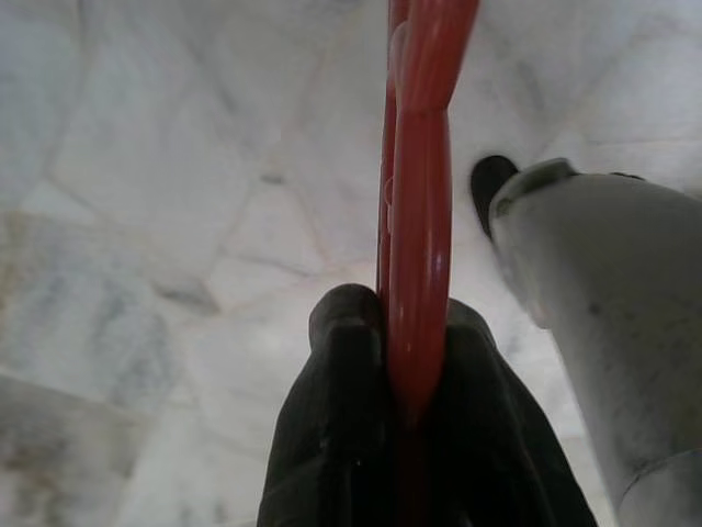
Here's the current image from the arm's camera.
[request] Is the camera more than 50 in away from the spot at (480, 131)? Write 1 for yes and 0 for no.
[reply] 0
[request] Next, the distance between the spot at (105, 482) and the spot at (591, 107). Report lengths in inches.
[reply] 41.1 in
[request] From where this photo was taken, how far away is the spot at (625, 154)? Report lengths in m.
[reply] 0.567 m
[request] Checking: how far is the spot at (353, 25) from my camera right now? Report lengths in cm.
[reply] 57.5 cm
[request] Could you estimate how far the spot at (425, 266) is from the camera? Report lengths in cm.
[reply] 6.1 cm
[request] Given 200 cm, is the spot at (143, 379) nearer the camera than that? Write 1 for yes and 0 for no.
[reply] 1
